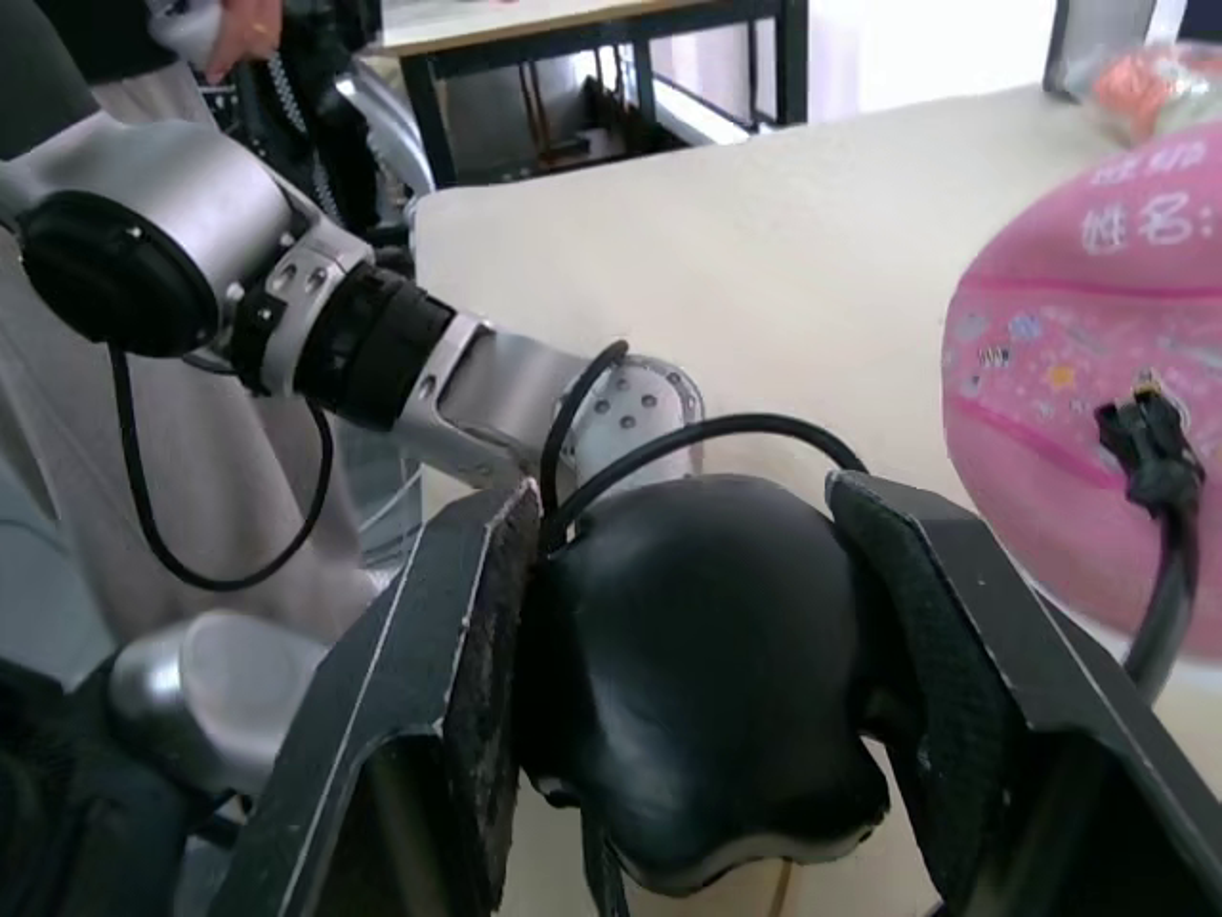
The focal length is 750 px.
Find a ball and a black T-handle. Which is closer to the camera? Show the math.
Ball: at (1087, 344), depth ≈ 21.9 cm
Black T-handle: at (695, 690), depth ≈ 7.1 cm
Comparison: 7.1 < 21.9
Closer to the camera: black T-handle
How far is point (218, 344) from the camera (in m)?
0.277
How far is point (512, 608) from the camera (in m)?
0.082
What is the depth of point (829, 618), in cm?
7.4
